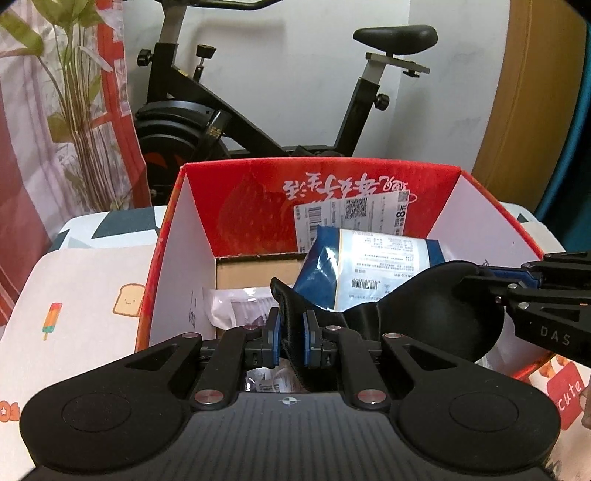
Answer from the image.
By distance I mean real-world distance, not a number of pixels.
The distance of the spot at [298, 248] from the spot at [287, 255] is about 0.6 inches.
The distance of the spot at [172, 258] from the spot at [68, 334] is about 7.9 inches.
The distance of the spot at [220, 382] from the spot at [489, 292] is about 7.2 inches.
